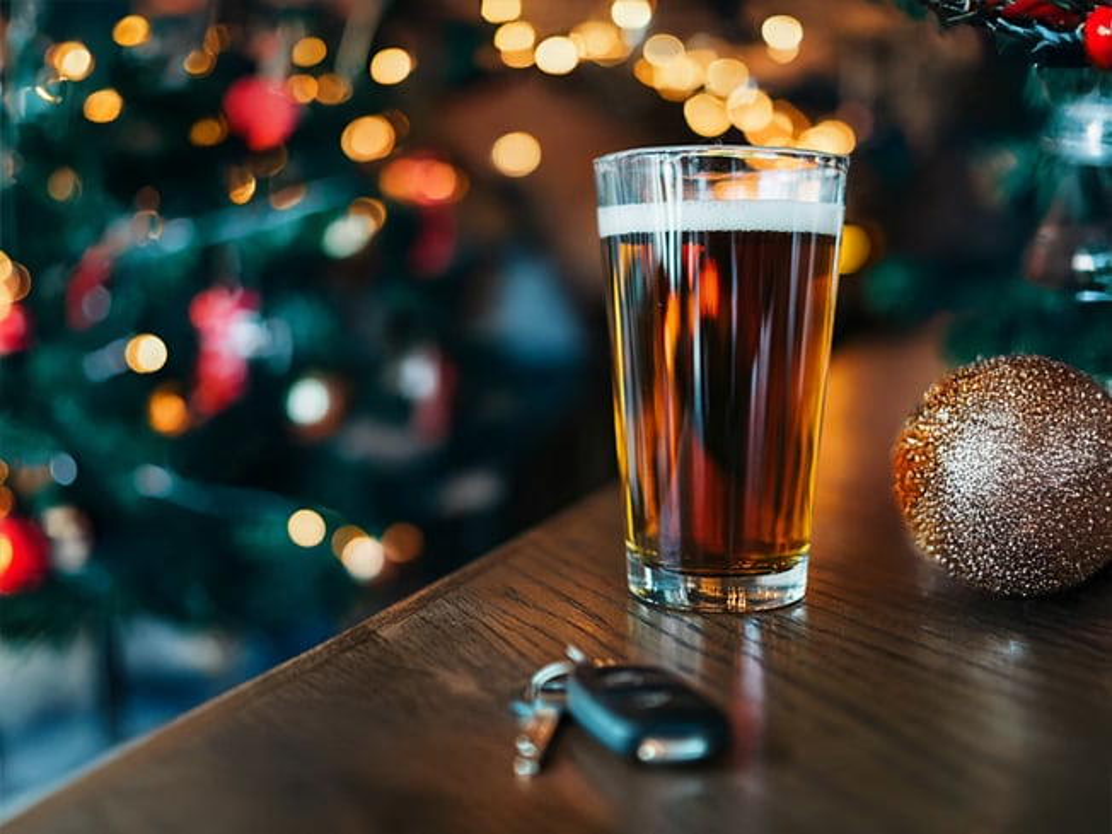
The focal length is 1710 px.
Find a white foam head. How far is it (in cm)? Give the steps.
Location: (722, 217)
Edge pixels: (599, 219), (841, 215)
Apparent size = √((841 - 599)² + (219 - 215)²) = 242 px
Real size ≈ 8.1 cm
Distance from the camera = focal length · real size / apparent size = 1710 · 8.1 / 242 = 57.2 cm
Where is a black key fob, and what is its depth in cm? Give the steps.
Location: (645, 713)
Edge pixels: (568, 686), (727, 742)
Apparent size = √((727 - 568)² + (742 - 686)²) = 169 px
Real size ≈ 4.5 cm
Distance from the camera = focal length · real size / apparent size = 1710 · 4.5 / 169 = 45.5 cm
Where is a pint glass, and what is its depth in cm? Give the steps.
Location: (718, 364)
Edge pixels: (715, 609), (722, 149)
Apparent size = √((722 - 715)² + (609 - 149)²) = 460 px
Real size ≈ 15.8 cm
Distance from the camera = focal length · real size / apparent size = 1710 · 15.8 / 460 = 58.7 cm
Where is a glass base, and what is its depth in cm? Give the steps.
Location: (715, 587)
Edge pixels: (630, 584), (805, 590)
Apparent size = √((805 - 630)² + (590 - 584)²) = 175 px
Real size ≈ 6.0 cm
Distance from the camera = focal length · real size / apparent size = 1710 · 6.0 / 175 = 58.6 cm
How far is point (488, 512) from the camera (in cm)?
193.0
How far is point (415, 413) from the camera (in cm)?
180.0
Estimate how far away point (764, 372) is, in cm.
58.9
